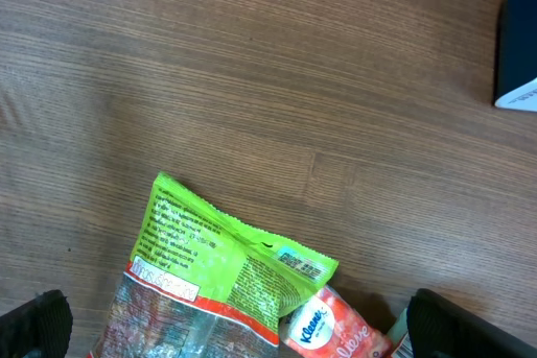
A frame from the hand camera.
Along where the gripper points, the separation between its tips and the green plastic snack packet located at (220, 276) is 10.4 centimeters.
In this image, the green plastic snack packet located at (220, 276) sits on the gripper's left.
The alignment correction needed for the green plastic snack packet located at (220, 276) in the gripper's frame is 1.3 centimeters to the left and 7.7 centimeters down.
